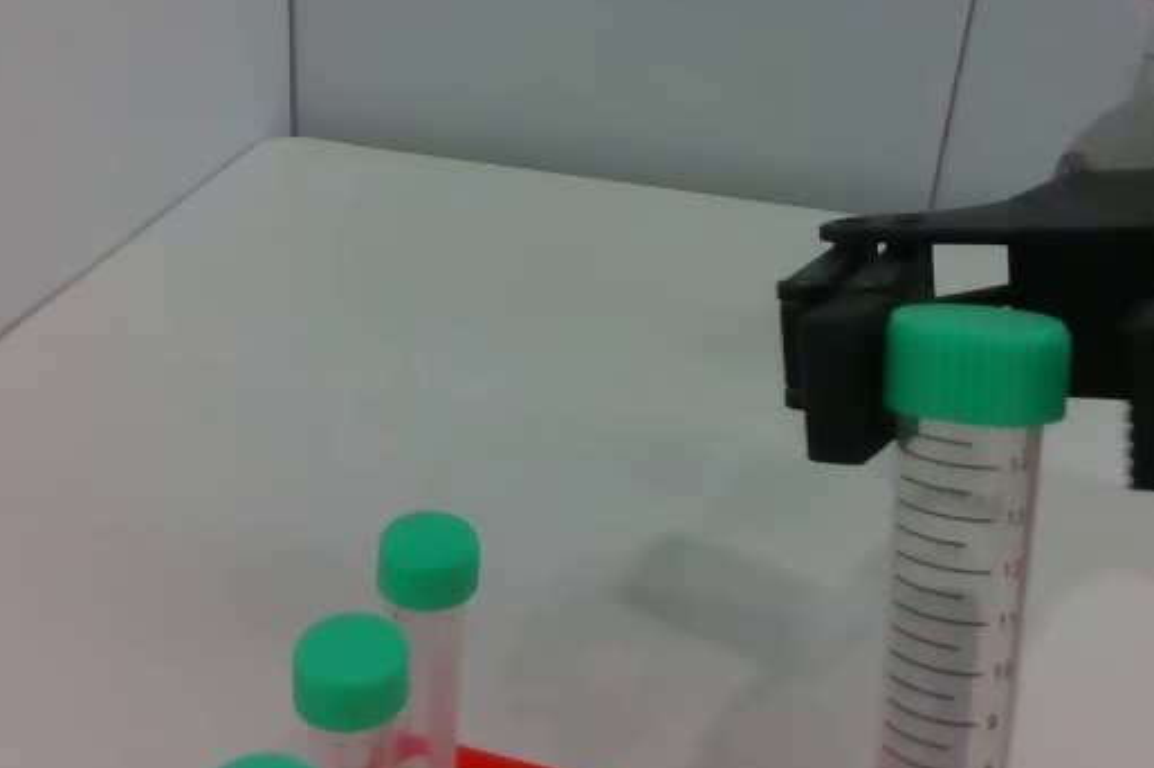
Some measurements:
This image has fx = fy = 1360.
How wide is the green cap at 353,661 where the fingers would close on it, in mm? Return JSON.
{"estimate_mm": 20}

